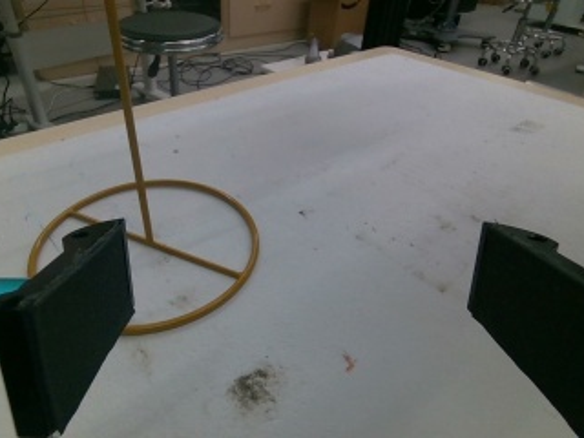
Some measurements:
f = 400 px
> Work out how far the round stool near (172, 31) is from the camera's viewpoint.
1070 millimeters
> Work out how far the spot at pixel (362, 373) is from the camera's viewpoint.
221 millimeters
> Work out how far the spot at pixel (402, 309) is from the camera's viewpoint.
260 millimeters
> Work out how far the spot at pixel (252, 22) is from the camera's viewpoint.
2870 millimeters
